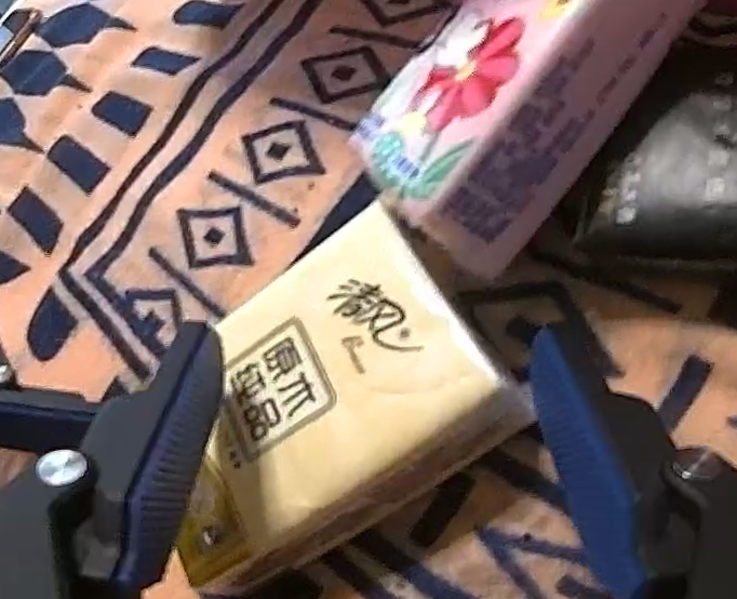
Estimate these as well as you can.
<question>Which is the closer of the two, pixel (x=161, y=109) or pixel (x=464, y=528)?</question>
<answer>pixel (x=464, y=528)</answer>
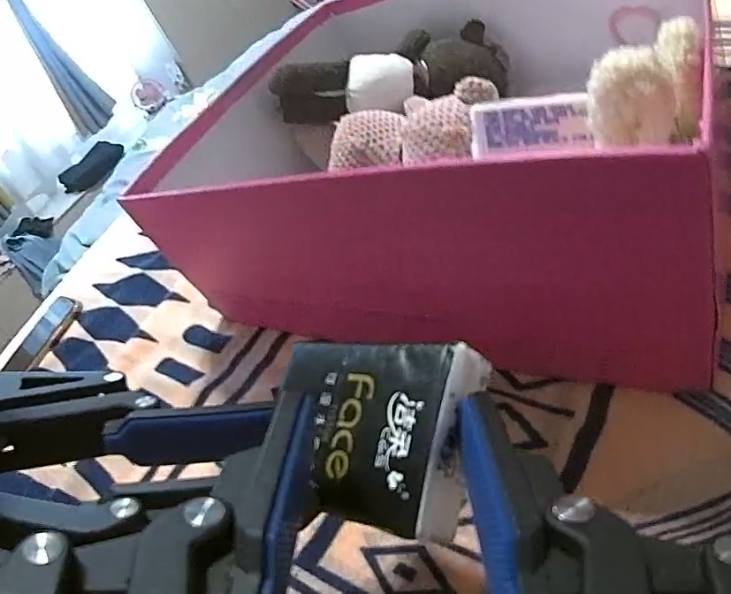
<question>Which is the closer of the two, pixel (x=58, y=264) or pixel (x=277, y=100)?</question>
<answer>pixel (x=277, y=100)</answer>
